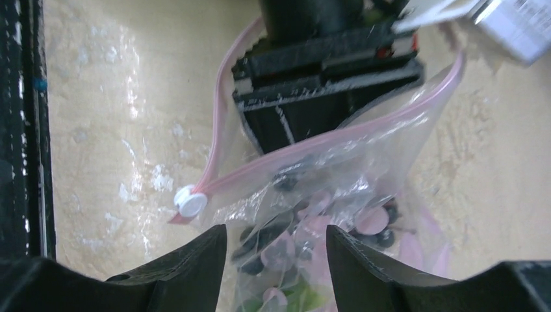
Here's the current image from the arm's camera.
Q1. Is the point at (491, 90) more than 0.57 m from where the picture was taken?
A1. no

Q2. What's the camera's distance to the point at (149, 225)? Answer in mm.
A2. 241

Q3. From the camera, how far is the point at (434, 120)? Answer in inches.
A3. 10.5

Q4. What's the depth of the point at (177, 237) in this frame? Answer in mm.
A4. 244

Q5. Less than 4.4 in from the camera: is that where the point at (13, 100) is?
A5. no

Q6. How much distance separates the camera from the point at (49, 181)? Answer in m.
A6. 0.233

